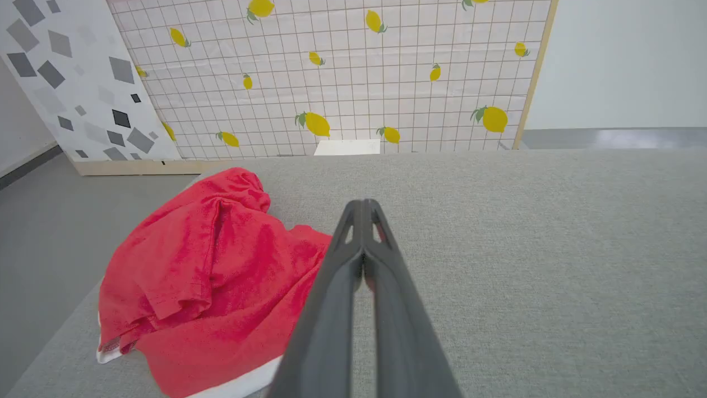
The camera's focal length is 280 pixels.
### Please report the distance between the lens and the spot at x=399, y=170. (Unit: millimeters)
392 millimeters

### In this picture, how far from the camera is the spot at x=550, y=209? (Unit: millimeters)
299 millimeters

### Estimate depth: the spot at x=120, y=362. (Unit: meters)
0.219 meters

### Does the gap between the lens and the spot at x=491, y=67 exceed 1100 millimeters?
no

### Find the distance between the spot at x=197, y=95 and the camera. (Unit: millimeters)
887 millimeters

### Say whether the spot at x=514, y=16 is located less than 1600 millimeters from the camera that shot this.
yes

